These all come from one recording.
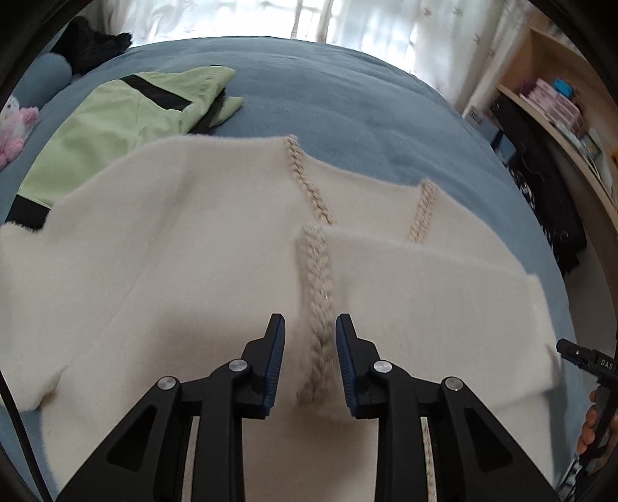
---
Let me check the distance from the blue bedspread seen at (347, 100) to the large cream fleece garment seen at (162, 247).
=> Straight line: 41.4 cm.
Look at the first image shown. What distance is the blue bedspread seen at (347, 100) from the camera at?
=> Around 37.4 cm.
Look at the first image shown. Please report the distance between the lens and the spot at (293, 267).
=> About 17.4 cm from the camera.
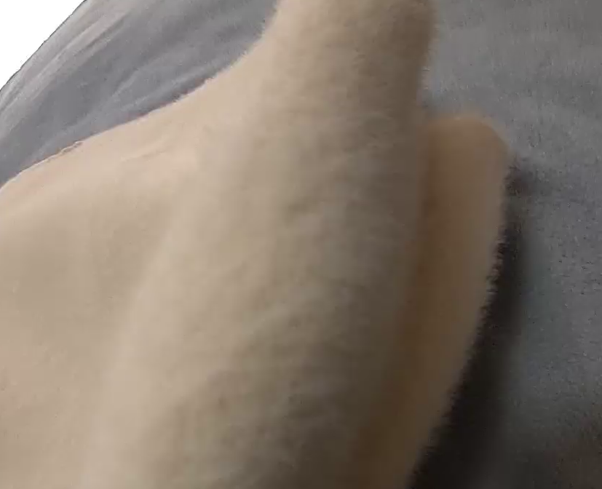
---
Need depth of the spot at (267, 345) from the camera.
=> Estimated at 6.9 cm.
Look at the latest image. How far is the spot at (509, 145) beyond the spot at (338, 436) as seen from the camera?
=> That's about 7.7 cm.
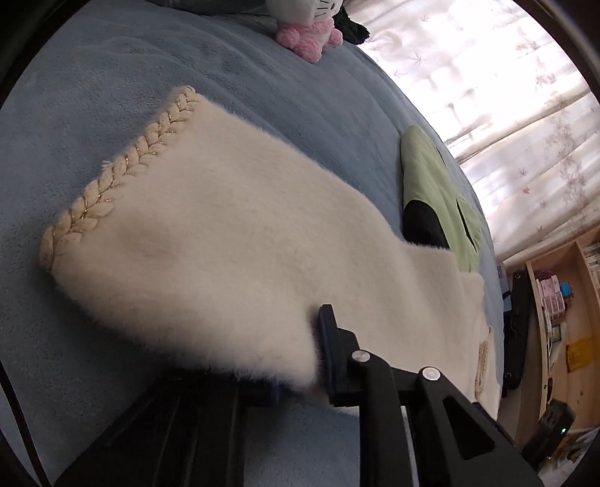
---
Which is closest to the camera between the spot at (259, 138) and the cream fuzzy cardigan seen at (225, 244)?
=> The cream fuzzy cardigan seen at (225, 244), it seems.
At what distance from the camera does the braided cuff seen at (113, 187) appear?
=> About 7.4 cm.
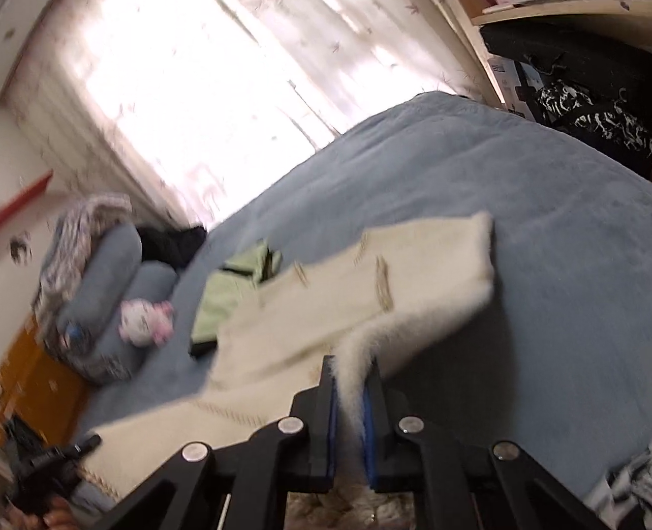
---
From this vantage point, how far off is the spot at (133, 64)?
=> Its depth is about 115.0 cm.
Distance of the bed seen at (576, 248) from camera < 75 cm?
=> Yes
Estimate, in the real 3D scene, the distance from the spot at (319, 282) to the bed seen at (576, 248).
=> Close to 48.2 cm.
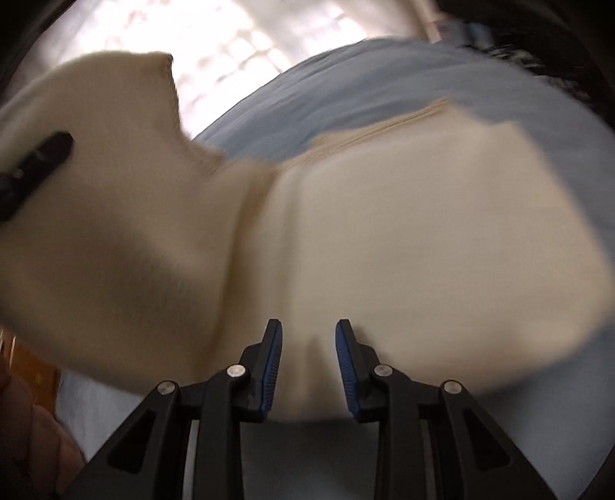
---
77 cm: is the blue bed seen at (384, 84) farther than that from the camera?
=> No
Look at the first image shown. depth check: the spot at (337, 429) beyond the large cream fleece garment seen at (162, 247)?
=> No
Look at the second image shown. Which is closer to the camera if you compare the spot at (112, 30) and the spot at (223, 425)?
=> The closer one is the spot at (223, 425).
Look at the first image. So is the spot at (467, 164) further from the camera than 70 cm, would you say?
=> No
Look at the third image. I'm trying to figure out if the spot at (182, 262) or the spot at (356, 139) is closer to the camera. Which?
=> The closer one is the spot at (182, 262).
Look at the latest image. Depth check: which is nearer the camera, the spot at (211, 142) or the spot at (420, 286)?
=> The spot at (420, 286) is nearer.
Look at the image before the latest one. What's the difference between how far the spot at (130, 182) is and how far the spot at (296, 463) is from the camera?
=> Roughly 145.1 cm.
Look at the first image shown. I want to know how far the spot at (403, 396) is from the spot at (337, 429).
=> Looks like 8.5 cm.
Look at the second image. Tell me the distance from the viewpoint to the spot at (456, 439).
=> Estimated at 10.3 cm.
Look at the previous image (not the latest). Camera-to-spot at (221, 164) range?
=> It's 155.6 cm away.
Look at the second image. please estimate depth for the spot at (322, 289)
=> Close to 7.3 cm.
